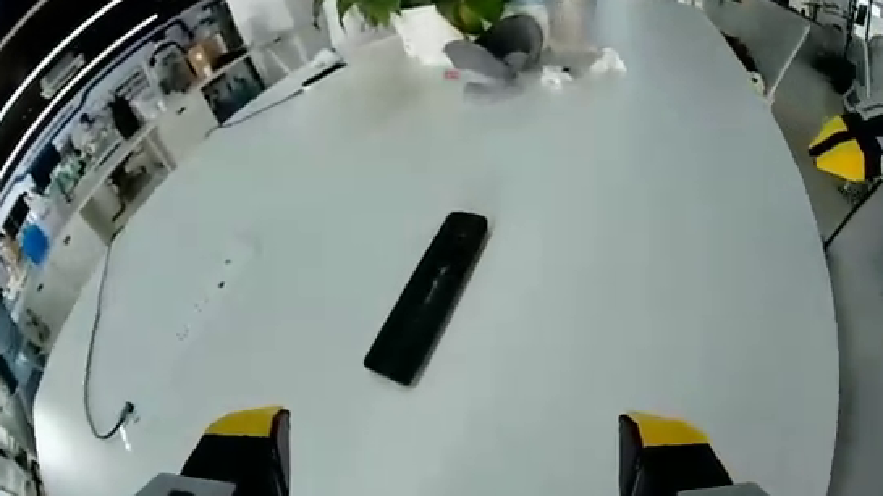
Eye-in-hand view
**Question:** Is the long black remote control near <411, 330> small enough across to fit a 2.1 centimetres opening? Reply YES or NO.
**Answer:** NO

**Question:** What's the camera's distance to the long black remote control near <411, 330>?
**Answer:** 233 millimetres

